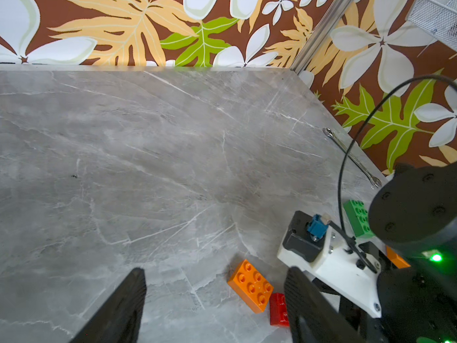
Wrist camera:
[request] To bring the green brick at (354, 207) over to the small orange block at (248, 283), does the robot need to move it down or up in the image?
[reply] down
[request] Holding the camera still, in which sideways direction must the green brick at (354, 207) be moved to be centred in the image?
[reply] left
[request] For the green brick at (354, 207), the stationary target, which direction must the small orange block at (248, 283) be moved horizontally in the image?
[reply] right
[request] Is the small orange block at (248, 283) too wide for a parallel gripper with a 7 cm stroke? (Y/N)
[reply] N
[request] Along the camera's depth axis, is the small orange block at (248, 283) farther or closer than the green brick at (354, 207)?
[reply] closer
